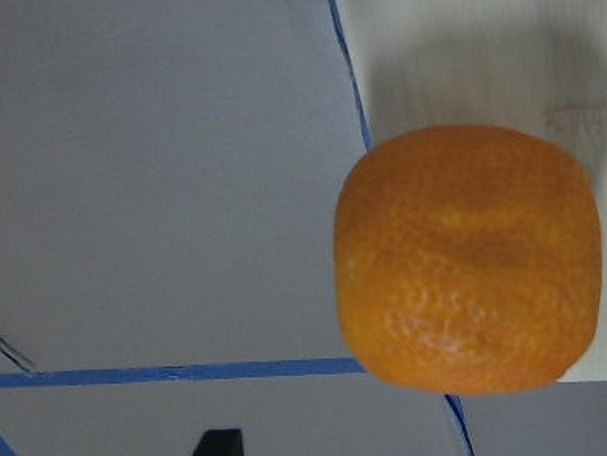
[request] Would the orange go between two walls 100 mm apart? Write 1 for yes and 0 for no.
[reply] 1
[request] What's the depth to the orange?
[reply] 169 mm
